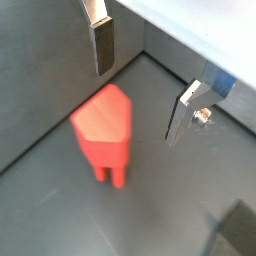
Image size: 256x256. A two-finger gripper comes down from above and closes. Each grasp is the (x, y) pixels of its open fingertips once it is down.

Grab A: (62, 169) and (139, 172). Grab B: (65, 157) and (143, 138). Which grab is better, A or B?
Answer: B

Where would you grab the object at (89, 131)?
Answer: [[69, 141], [138, 126]]

